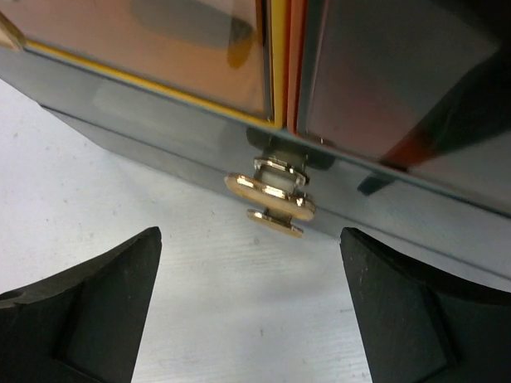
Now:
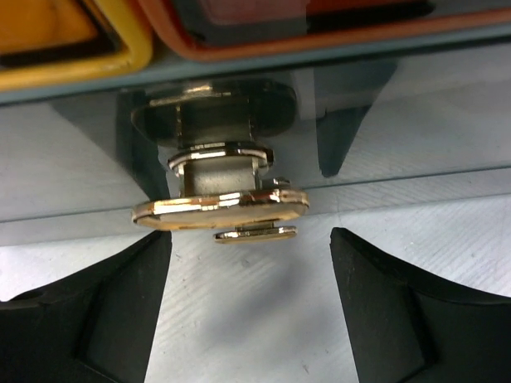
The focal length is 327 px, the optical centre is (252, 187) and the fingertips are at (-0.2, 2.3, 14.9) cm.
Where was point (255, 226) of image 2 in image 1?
[278, 214]
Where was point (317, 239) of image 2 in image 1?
[314, 250]
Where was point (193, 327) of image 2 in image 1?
[200, 265]
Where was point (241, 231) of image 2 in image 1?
[267, 215]
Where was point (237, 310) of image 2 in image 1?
[235, 269]
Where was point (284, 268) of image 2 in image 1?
[281, 257]
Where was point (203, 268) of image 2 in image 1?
[226, 229]
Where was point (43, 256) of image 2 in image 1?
[122, 167]
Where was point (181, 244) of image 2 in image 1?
[220, 207]
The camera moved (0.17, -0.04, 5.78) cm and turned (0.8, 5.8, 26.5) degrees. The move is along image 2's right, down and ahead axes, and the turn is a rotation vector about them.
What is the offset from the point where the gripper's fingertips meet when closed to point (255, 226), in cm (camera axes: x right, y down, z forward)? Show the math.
Match in image 1: (278, 214)
Lens distortion: small, but there's too little parallax to triangulate reliably
Estimated depth ≈ 13.8 cm
Right of the camera = (x − centre x) × depth ÷ focal length = (255 − 252) × 13.8 ÷ 327 = 0.1 cm
Down from the camera = (y − centre y) × depth ÷ focal length = (226 − 187) × 13.8 ÷ 327 = 1.6 cm
Offset = (right, down, depth) − fingertips = (0.1, 1.6, 13.8) − (-0.2, 2.3, 14.9) = (0.3, -0.7, -1.1) cm
Between the fingers? maybe
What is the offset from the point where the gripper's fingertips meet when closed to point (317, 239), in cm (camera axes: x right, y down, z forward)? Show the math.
Match in image 1: (314, 250)
Lens distortion: small
Without the rotation = (314, 250) rotated by (-0.8, -5.8, -26.5) degrees = (304, 227)
Disparity in x = 304 − 317 = -13 px
Pixels from centre = 304 − 252 = 52 px
Depth = (focal length × move right − pixels from centre × move ahead) ÷ disparity = (327 × 0.17 − 52 × 5.78) ÷ (-13) = (55.59 − 300.56) ÷ (-13) = -244.97 ÷ (-13) = 18.8 cm
Right of the camera = (x − centre x) × depth ÷ focal length = (317 − 252) × 18.8 ÷ 327 = 3.7 cm
Down from the camera = (y − centre y) × depth ÷ focal length = (239 − 187) × 18.8 ÷ 327 = 3.0 cm
Offset = (right, down, depth) − fingertips = (3.7, 3.0, 18.8) − (-0.2, 2.3, 14.9) = (3.9, 0.7, 3.9) cm
Between the fingers? no
